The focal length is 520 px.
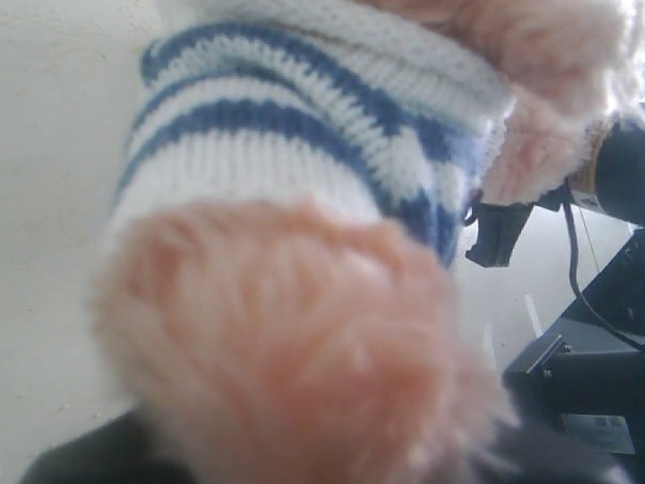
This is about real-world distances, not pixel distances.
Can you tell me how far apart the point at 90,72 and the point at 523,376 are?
47.7cm

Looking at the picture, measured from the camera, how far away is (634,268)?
111.6 centimetres

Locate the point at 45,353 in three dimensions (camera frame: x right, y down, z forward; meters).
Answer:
(-0.126, 0.050, 0.242)

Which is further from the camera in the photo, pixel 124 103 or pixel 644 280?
pixel 644 280

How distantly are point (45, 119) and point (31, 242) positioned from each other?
0.210 feet

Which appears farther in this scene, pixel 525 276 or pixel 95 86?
pixel 525 276

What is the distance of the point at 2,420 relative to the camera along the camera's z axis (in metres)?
0.226

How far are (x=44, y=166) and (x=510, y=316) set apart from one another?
501 millimetres

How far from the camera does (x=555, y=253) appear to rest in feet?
2.441

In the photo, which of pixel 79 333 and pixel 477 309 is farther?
pixel 477 309

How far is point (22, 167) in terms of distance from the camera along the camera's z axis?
0.822 feet

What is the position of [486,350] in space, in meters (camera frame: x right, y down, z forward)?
(0.165, 0.109, 0.542)

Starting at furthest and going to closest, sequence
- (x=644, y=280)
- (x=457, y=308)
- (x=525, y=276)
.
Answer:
(x=644, y=280), (x=525, y=276), (x=457, y=308)

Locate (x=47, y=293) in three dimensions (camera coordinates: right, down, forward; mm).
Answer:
(-129, 24, 248)

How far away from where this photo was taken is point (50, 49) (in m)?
0.272

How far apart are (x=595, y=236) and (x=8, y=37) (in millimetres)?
882

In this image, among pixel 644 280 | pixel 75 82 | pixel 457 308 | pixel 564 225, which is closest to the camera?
pixel 75 82

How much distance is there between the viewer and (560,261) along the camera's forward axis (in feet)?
2.454

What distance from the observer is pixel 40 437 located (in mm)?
235

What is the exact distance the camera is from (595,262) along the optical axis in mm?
858

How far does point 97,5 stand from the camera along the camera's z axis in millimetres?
298

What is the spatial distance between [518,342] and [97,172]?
1.603 feet

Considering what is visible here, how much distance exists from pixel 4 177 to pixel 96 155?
48 mm
